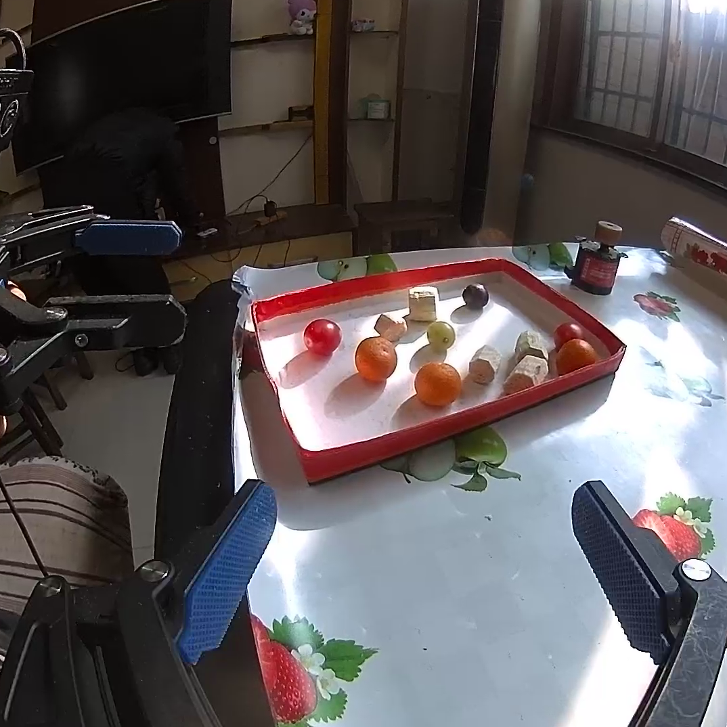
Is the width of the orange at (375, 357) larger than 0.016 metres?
yes
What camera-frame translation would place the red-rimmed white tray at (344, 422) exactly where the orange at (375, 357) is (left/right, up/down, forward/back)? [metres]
right 0.020 metres, up 0.047 metres, forward 0.019 metres
